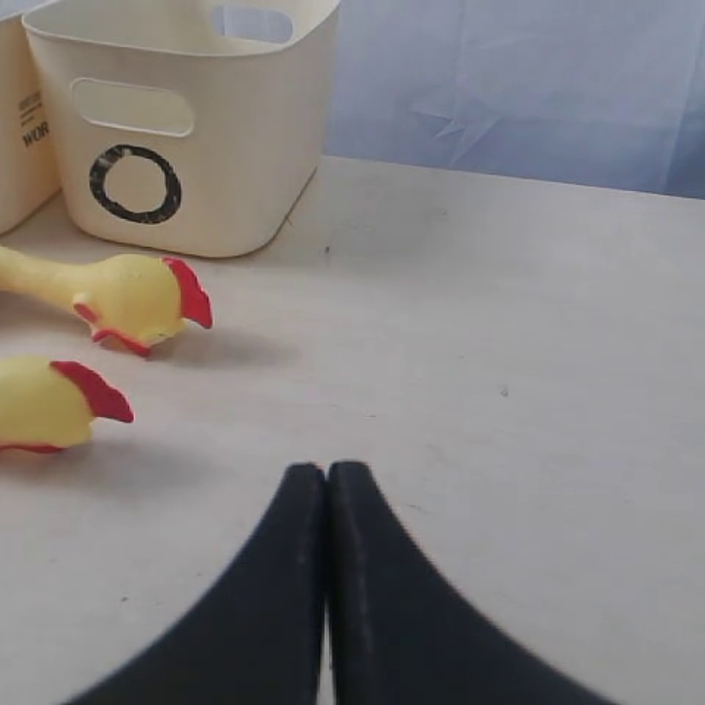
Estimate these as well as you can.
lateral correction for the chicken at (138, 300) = left
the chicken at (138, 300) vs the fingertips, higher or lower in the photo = higher
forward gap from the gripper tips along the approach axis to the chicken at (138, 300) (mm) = 275
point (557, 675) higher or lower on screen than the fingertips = lower
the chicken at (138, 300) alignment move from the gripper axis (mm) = left by 100 and down by 55
